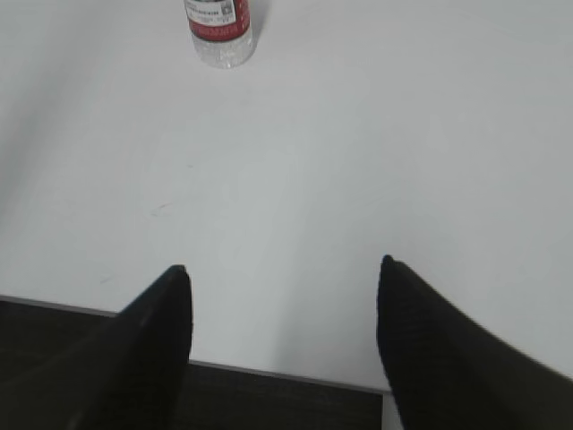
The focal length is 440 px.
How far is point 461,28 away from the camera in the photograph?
494 mm

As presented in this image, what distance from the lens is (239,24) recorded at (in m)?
0.44

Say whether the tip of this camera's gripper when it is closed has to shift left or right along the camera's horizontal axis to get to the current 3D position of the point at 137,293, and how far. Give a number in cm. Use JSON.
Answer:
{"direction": "left", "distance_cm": 11.4}

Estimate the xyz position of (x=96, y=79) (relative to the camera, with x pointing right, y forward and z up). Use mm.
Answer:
(-201, 462, 125)

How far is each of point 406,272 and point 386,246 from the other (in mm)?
251

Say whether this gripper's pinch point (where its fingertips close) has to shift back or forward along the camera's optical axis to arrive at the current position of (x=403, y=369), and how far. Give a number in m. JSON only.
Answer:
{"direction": "back", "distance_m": 0.021}

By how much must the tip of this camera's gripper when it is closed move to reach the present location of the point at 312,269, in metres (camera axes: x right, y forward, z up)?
(0.020, 0.225, -0.030)

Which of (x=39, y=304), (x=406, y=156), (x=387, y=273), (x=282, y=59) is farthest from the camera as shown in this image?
(x=282, y=59)

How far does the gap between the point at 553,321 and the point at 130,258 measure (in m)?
0.32

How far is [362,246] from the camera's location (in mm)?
355

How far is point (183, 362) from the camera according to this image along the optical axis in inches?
4.35

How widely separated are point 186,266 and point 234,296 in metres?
0.05

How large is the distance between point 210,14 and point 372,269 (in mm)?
279

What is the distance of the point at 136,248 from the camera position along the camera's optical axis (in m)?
0.36

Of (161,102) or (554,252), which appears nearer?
(554,252)

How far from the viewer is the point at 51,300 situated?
336mm

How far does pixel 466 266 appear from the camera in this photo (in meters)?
0.34

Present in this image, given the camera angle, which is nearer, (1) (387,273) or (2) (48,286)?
(1) (387,273)

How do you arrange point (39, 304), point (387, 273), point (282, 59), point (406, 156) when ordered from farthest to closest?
point (282, 59)
point (406, 156)
point (39, 304)
point (387, 273)

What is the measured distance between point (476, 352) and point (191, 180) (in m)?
0.34

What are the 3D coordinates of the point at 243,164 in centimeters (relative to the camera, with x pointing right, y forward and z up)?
(-4.1, 40.1, 3.2)

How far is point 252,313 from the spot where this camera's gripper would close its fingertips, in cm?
21.7

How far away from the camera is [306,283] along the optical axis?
0.34 metres

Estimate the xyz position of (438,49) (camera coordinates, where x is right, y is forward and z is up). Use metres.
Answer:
(0.161, 0.477, 0.161)

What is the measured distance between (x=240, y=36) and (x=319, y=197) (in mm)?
193

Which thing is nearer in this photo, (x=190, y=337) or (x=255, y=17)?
(x=190, y=337)

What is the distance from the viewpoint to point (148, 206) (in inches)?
14.92
